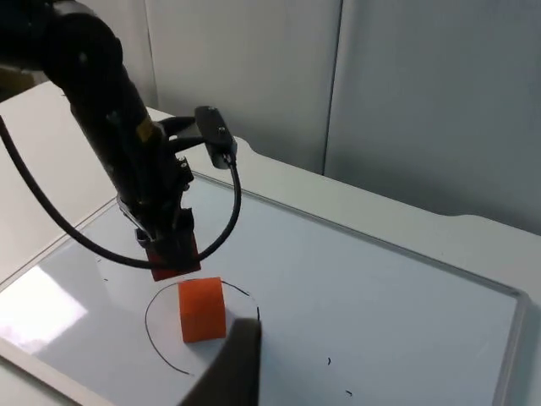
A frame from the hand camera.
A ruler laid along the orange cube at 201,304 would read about 7 centimeters.
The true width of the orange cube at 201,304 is 5 centimeters.
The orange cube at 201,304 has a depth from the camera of 56 centimeters.
